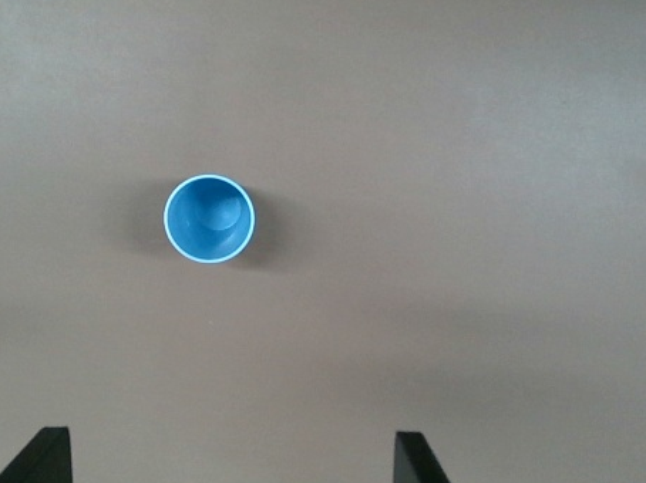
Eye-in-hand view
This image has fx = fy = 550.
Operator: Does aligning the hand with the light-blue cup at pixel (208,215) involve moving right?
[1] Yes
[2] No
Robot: 2
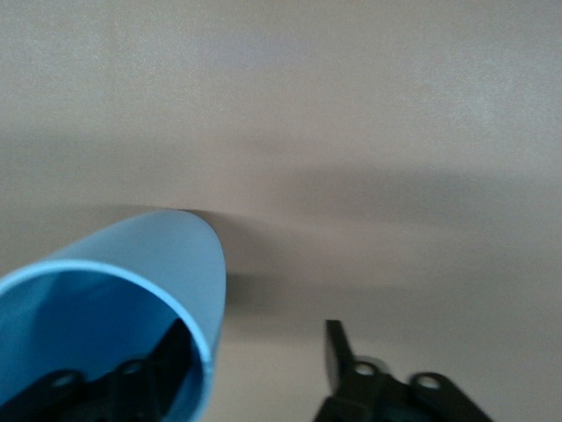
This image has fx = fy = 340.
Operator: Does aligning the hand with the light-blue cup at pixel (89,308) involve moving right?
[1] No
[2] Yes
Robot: 1
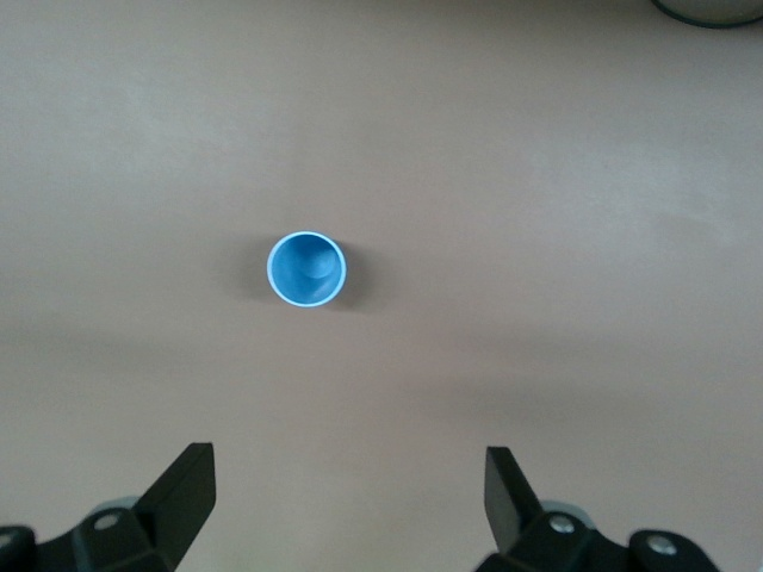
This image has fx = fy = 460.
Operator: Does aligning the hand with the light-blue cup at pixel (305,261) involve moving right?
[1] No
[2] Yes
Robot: 1
